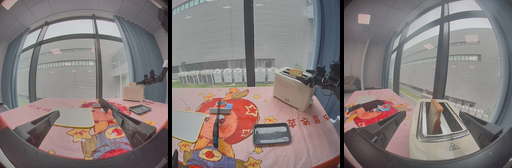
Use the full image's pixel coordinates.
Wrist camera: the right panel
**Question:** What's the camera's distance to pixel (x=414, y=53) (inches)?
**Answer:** 42.5 in

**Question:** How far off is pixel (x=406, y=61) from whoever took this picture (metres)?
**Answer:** 1.284 m

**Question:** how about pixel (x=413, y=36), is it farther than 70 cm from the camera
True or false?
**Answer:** True

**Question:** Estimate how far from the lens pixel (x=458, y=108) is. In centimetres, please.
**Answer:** 53.1 cm

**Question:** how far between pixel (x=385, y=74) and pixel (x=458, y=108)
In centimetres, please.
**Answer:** 237.1 cm

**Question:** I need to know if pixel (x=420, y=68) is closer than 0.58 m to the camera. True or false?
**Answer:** False

